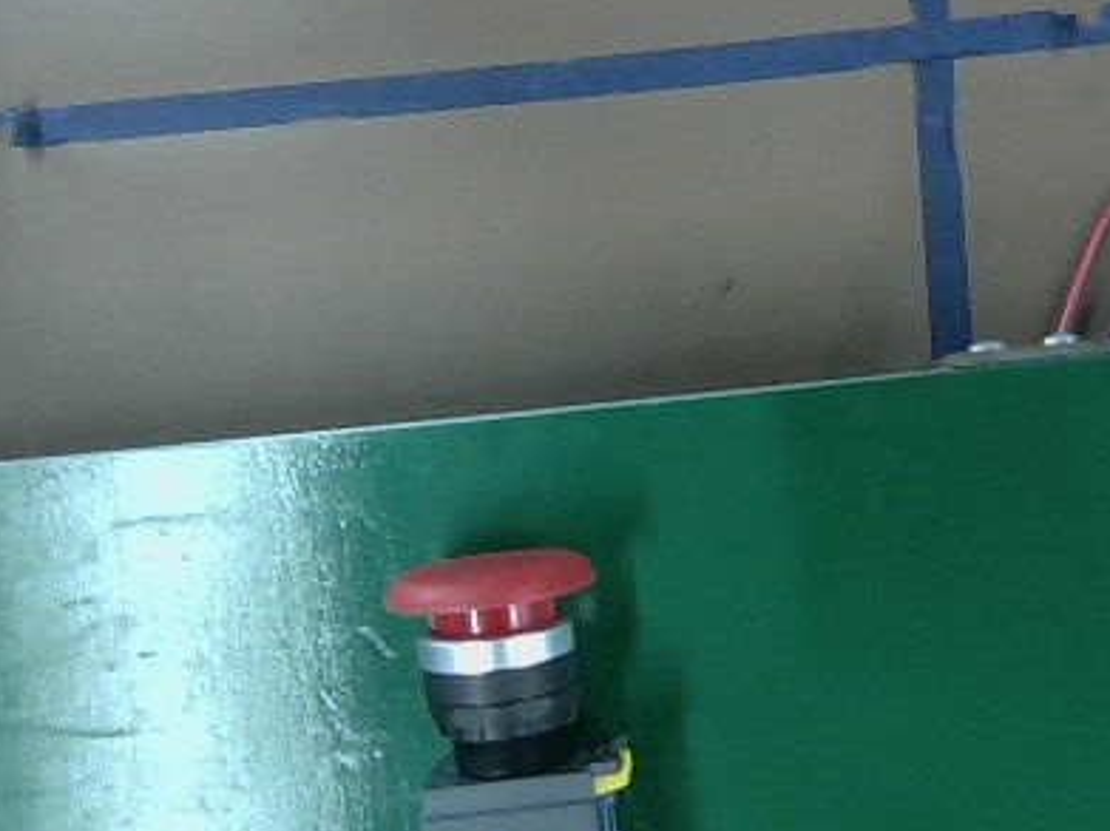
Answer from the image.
**Question:** How far does the red mushroom-capped push button at pixel (x=484, y=594) lie from the point of view of this shot?
A. 9.8 inches B. 5.5 inches
**Answer:** A.

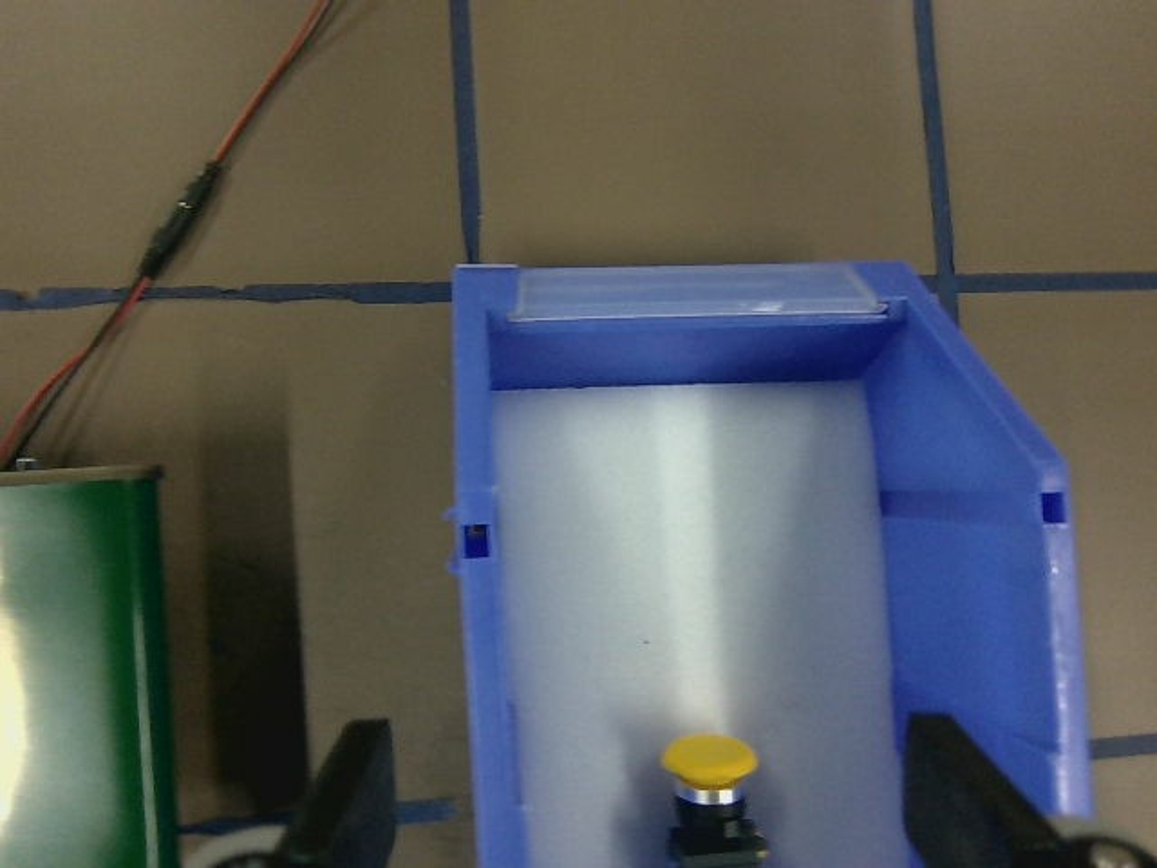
**Question:** How far does the yellow button at pixel (x=705, y=760) lie from the point of view of this shot?
A. 13.5 inches B. 3.5 inches C. 1.8 inches D. 6.9 inches
**Answer:** A.

